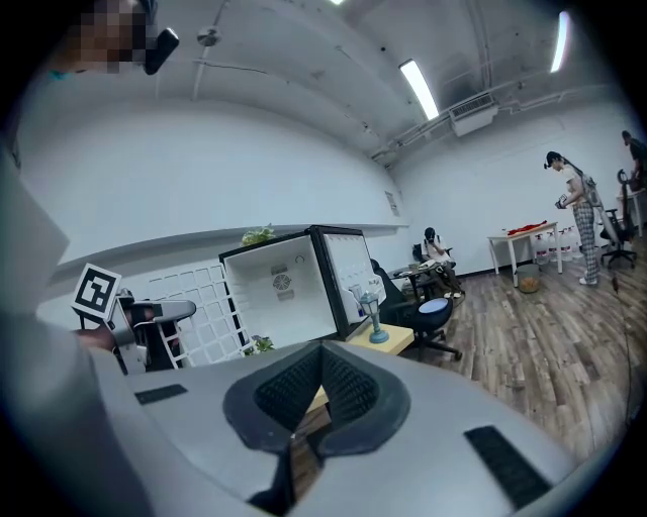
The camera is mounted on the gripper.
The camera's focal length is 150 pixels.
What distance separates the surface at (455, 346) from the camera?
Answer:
0.99 m.
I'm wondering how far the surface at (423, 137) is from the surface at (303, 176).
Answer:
3.28 m.
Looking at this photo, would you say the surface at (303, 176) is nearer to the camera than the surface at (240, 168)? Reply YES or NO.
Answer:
NO.
